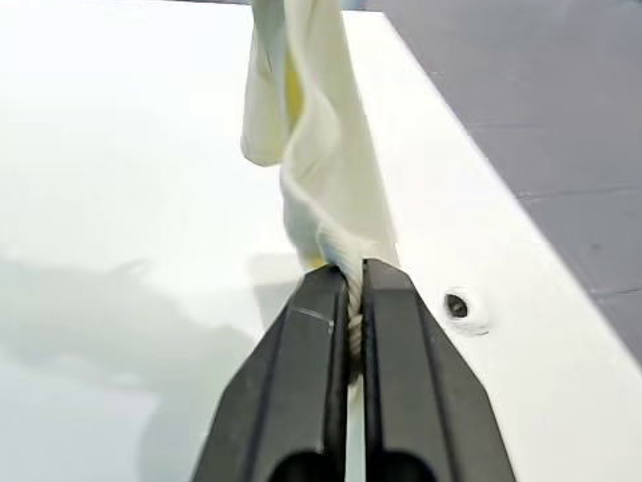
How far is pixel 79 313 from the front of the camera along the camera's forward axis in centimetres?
35.7

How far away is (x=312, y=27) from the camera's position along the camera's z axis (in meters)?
0.151

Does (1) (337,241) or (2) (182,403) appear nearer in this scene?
(1) (337,241)

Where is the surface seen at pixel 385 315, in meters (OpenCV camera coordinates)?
(0.012, 0.014, 0.073)

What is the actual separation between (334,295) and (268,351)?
0.017 metres

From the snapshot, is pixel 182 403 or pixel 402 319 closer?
pixel 402 319

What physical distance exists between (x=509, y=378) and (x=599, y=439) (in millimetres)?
85

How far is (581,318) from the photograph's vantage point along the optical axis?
0.399m

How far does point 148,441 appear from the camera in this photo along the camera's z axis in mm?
300

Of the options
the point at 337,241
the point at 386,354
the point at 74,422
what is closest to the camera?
the point at 386,354

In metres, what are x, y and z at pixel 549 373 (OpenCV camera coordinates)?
(0.212, 0.123, 0.357)

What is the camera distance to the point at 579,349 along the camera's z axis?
37.6cm

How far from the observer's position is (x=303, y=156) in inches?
4.67

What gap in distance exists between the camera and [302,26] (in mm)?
145

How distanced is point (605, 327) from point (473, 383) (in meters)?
0.432

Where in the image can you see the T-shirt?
[300,114]

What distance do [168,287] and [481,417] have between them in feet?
1.177

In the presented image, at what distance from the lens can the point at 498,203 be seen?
19.64 inches
